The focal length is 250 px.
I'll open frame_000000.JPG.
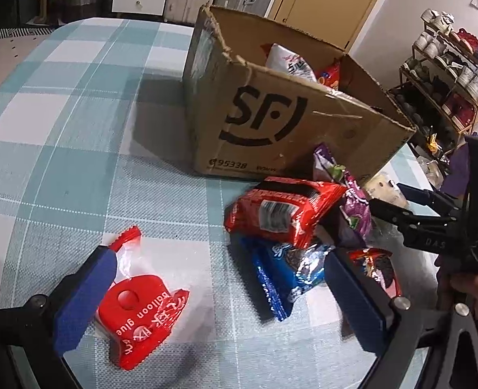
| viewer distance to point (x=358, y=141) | 23.1 centimeters. |
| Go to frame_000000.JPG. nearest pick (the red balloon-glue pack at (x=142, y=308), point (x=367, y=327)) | Point (x=367, y=327). |
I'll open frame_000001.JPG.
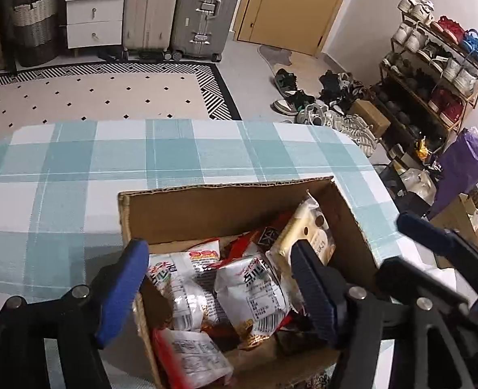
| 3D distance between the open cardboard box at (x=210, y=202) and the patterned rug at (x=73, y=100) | 140.9 centimeters. |
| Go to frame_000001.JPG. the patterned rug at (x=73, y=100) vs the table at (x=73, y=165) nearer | The table. |
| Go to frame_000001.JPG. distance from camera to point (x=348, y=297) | 7.9 centimeters. |
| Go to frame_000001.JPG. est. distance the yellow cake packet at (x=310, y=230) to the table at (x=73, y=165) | 34.4 centimeters. |
